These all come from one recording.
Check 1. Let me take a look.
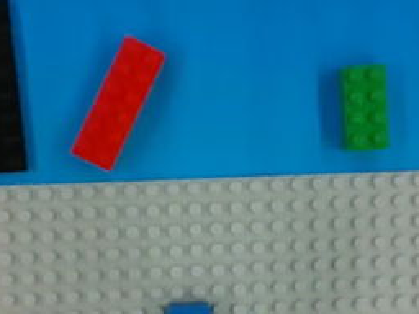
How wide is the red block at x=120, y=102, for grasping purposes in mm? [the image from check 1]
16 mm
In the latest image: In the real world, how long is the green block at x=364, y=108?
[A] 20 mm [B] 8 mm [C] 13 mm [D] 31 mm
D
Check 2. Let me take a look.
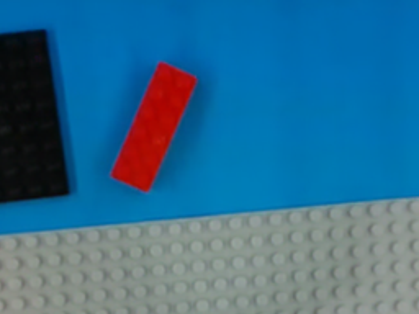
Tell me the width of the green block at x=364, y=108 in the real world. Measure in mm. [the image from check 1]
17 mm
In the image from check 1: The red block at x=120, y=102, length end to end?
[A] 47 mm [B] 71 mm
A
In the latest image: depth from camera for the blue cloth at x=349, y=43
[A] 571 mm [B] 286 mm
B
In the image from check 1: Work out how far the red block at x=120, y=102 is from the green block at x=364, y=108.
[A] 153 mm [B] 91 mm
B
